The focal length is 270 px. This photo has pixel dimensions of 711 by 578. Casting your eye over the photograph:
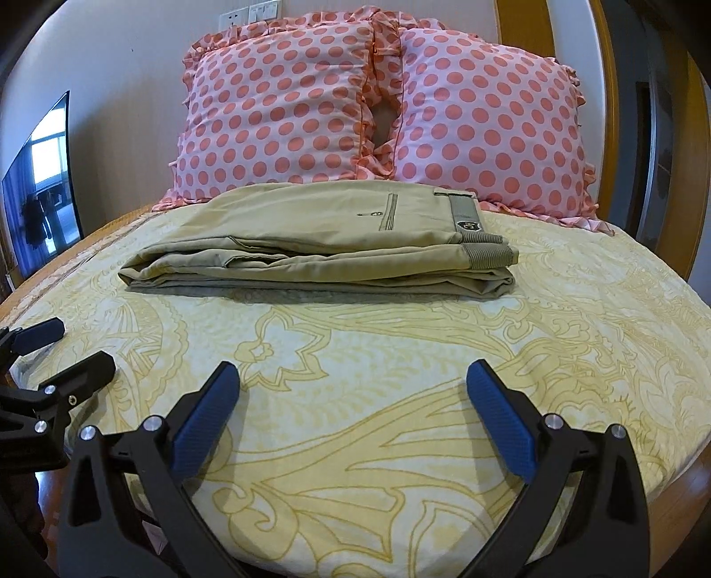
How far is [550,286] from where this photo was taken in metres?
0.180

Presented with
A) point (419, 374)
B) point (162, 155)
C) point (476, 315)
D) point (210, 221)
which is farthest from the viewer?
point (162, 155)

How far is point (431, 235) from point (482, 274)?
0.141 feet

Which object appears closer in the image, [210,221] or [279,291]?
[279,291]

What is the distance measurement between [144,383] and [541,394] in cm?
19.3

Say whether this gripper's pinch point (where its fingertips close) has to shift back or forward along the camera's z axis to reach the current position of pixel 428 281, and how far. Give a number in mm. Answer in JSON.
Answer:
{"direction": "forward", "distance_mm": 39}

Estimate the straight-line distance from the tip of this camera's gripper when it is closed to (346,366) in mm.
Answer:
8

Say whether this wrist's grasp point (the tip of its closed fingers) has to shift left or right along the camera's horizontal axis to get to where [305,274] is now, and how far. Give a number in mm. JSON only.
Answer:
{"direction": "left", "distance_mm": 31}

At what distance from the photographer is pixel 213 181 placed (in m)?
0.455

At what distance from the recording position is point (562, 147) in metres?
0.324

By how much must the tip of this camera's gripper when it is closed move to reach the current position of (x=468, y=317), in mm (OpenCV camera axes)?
(66, -21, 22)

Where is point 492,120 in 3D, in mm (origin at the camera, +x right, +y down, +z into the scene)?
(224, -278, 339)

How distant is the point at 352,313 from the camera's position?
0.516ft

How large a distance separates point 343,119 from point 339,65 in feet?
0.410

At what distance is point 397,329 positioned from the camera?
145 millimetres

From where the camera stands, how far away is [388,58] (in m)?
0.397

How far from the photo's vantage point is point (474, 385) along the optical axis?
10.0 centimetres

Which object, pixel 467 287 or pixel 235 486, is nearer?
pixel 235 486

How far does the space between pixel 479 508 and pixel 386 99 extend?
61.8 cm

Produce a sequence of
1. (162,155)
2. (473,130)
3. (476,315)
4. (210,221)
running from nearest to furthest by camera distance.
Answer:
(476,315) < (210,221) < (473,130) < (162,155)

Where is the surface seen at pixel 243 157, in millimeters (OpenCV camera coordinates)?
(-207, -248, 433)

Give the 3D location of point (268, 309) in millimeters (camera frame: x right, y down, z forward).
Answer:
(-53, 11, 161)

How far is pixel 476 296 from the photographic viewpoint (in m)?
0.170

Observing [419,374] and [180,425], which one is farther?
[419,374]

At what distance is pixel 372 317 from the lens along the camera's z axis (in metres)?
0.155

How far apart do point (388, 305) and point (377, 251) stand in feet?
0.109

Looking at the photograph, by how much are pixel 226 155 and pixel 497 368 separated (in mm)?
536
